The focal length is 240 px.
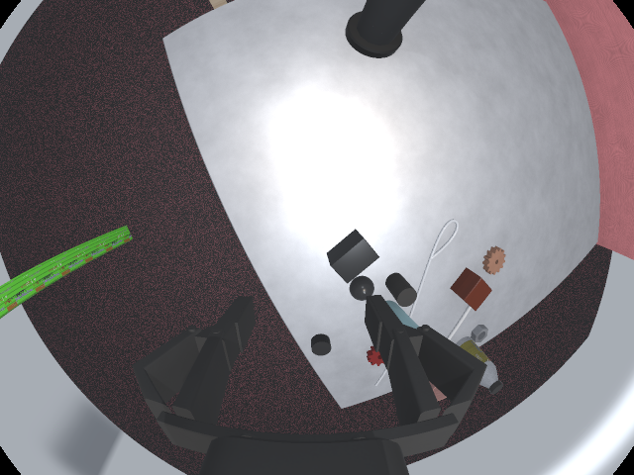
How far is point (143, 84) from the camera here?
97.0 cm

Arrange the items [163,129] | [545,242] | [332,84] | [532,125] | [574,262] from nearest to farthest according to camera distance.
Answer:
1. [332,84]
2. [532,125]
3. [545,242]
4. [574,262]
5. [163,129]

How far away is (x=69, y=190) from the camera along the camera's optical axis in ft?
3.554

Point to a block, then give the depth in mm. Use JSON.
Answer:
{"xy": [352, 256], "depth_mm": 313}

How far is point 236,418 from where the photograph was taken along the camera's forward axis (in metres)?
1.759

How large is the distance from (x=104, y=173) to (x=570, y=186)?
2.263m

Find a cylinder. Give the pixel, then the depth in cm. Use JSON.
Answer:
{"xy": [400, 289], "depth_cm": 33.3}

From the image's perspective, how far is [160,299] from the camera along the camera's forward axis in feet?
4.463

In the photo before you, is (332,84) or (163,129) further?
(163,129)

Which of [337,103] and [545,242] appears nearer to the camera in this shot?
[337,103]

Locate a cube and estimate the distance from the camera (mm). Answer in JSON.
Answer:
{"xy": [471, 288], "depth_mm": 351}

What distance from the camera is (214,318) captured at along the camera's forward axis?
4.646ft

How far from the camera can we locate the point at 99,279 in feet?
4.239

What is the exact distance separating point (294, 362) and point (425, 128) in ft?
5.513

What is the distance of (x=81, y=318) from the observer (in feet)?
4.538

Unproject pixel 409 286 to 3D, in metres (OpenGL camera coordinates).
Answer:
(0.140, -0.074, -0.333)

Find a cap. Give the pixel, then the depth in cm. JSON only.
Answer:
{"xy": [320, 344], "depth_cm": 38.6}

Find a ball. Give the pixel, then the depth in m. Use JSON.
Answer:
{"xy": [362, 288], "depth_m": 0.344}

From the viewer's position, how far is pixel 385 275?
382 mm

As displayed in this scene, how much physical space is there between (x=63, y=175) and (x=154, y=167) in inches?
41.09

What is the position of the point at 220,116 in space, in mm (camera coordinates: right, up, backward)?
(-143, 179, -297)

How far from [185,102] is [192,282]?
1303mm

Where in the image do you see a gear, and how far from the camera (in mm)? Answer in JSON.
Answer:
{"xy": [373, 356], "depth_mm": 414}
